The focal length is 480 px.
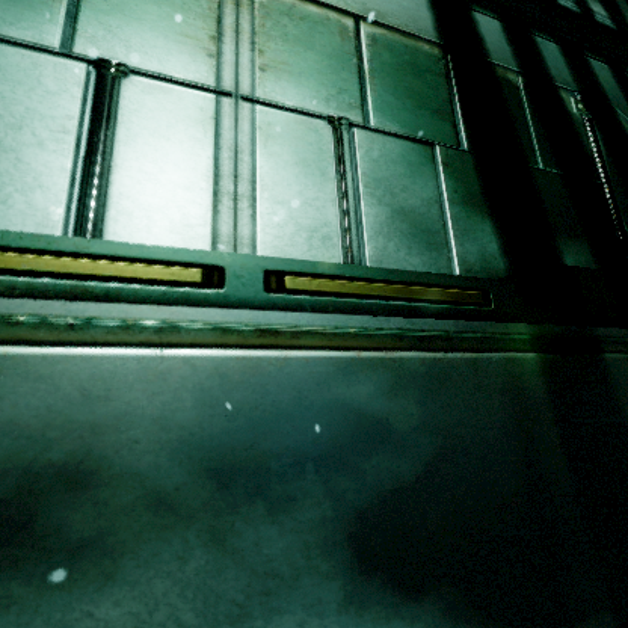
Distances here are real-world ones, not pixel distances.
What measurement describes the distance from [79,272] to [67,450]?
249mm

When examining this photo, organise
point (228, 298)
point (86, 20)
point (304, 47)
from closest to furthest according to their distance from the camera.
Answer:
1. point (228, 298)
2. point (86, 20)
3. point (304, 47)

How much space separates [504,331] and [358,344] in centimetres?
35

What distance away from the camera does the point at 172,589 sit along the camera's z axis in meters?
0.68

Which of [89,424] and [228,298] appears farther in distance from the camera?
[228,298]

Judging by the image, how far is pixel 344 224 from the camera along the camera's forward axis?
954 millimetres

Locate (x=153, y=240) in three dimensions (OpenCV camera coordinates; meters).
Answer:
(-0.26, -0.12, 0.82)

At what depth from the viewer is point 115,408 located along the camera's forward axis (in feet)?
2.37

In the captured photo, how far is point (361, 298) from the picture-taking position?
0.91 metres

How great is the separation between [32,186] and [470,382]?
0.82 meters

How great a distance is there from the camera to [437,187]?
1.07m

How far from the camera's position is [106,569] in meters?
0.67

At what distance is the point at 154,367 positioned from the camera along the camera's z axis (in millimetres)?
753

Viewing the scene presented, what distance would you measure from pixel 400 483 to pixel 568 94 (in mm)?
1298

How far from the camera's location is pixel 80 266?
0.76 m

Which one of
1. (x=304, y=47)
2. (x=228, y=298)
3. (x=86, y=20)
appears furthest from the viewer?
(x=304, y=47)

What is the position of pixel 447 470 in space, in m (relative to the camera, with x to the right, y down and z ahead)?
(0.24, 0.28, 0.86)

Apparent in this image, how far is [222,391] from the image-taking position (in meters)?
0.77

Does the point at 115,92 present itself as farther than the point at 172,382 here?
Yes

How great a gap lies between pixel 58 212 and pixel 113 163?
0.40 feet

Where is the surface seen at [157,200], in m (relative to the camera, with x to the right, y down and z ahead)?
(-0.26, -0.19, 0.84)

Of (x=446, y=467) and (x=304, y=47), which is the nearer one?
(x=446, y=467)

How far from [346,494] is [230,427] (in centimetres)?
21
